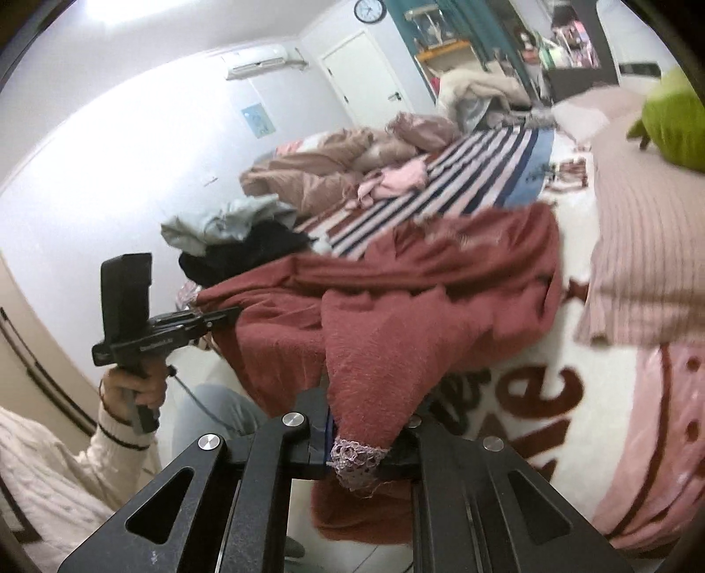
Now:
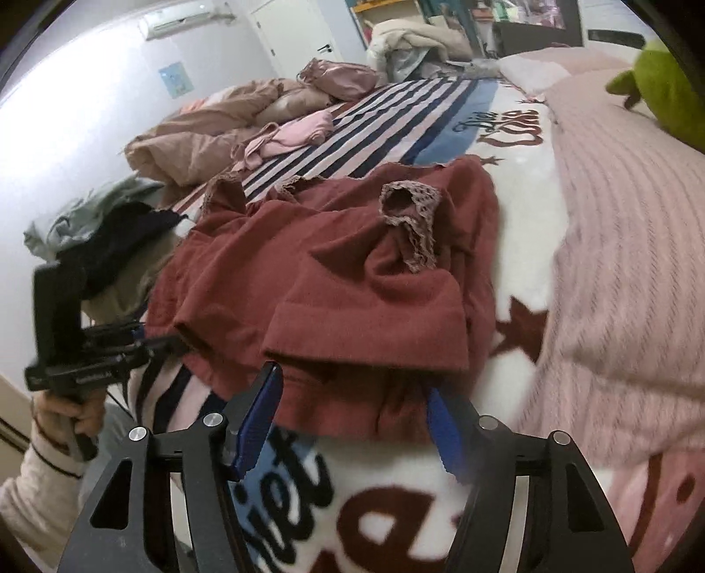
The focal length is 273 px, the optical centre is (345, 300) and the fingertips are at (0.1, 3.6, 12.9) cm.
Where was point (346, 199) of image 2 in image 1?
[468, 230]
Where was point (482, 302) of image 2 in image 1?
[554, 280]
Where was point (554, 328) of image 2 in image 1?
[592, 286]
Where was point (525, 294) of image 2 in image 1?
[577, 275]
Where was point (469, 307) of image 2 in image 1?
[546, 281]
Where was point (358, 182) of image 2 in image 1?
[469, 221]
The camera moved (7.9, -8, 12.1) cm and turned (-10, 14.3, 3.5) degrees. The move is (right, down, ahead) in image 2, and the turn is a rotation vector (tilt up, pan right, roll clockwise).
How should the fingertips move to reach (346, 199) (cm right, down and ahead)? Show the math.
In image 1: (468, 230)
Lens distortion: too large to triangulate
Depth by eye: about 25.9 cm
Right of the camera: about 0.2 cm
Down from the camera: about -10.2 cm
From the fingertips = (right, down, depth) - fingertips = (0.2, -10.2, 25.9) - (0.1, 3.6, 12.9) = (0.1, -13.8, 13.0) cm
Is that point where the fingertips would close? no
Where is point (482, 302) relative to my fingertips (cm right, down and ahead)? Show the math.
In image 1: (554, 280)
Lens distortion: too large to triangulate
Depth by eye: about 14.1 cm
Right of the camera: about 7.8 cm
Down from the camera: about 0.1 cm
From the fingertips = (right, down, depth) - fingertips = (7.8, 0.1, 14.1) - (0.1, 3.6, 12.9) = (7.7, -3.5, 1.2) cm
Is that point where the fingertips would close? no
